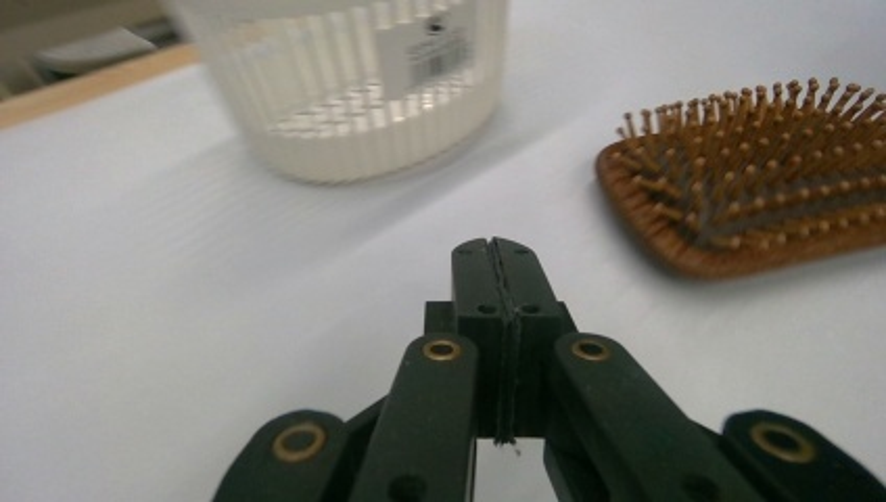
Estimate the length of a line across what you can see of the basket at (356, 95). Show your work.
Physical size ≈ 13.1 cm
Edges: (220, 92), (498, 92)
Size in the image = 498 - 220 = 278 px
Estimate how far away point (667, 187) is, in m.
0.174
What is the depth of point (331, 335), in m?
0.168
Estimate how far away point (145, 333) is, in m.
0.173
